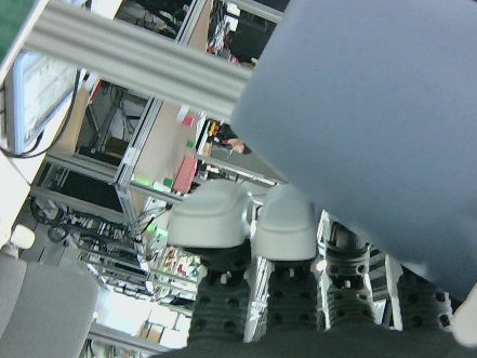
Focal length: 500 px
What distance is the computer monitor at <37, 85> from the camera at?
Around 96.8 cm.

